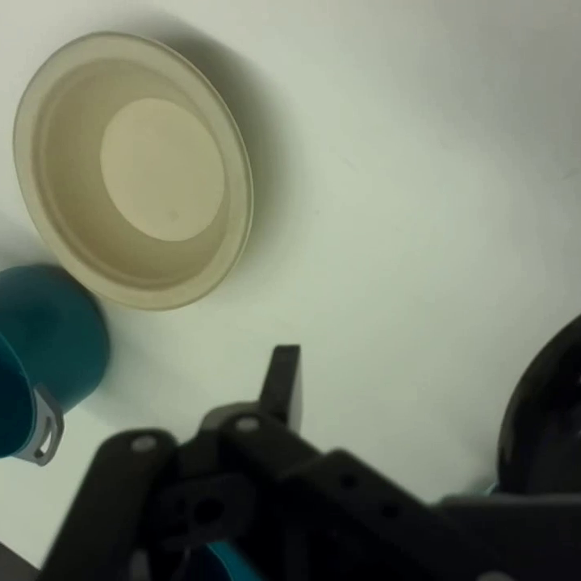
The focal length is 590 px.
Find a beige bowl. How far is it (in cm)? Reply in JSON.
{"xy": [130, 154], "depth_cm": 37.6}
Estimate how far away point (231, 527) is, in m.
0.116
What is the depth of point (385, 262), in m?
0.349
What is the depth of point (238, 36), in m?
0.331
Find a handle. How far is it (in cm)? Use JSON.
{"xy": [47, 408], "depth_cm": 36.3}
